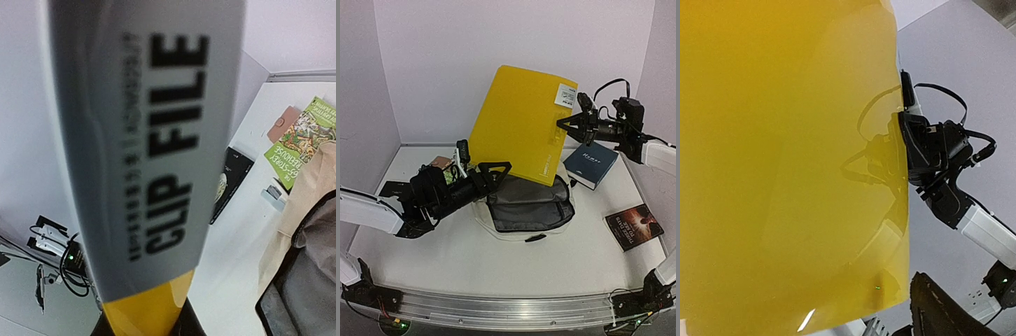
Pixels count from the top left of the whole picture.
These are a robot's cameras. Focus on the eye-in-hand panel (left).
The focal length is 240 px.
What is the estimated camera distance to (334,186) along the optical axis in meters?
0.341

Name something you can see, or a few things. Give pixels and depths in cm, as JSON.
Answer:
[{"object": "green book", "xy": [307, 136], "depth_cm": 46.5}]

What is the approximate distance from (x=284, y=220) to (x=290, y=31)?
451 mm

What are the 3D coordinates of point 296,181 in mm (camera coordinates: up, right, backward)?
(-25, 254, -429)

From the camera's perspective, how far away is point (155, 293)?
63mm

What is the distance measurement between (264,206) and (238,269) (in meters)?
0.157

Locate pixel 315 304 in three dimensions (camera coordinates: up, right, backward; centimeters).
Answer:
(-20.3, 22.7, -27.8)

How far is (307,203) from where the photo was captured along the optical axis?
0.393 meters

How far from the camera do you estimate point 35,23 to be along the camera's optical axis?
58.8cm

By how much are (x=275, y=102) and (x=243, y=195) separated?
1.014 feet

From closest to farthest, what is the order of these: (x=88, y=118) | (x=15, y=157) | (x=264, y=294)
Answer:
1. (x=88, y=118)
2. (x=264, y=294)
3. (x=15, y=157)

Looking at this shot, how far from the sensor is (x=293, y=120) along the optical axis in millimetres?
536

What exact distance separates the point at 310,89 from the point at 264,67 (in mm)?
285

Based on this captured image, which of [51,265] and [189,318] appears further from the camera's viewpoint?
[51,265]

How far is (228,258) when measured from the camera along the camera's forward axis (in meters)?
0.550

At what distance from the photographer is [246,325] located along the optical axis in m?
0.391

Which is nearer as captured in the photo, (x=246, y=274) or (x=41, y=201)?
(x=246, y=274)

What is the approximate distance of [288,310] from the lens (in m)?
0.312
